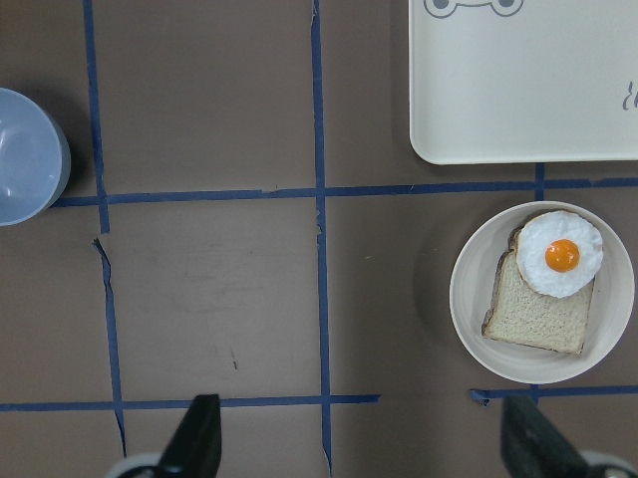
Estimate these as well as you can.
State the distance between the gripper fingertips and the slice.
~0.411 metres
Which way should I jog the tool to line it up with the plate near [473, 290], left or right?
right
Quick check: fingertips to the plate, along the approach axis, how far?
~0.356 metres
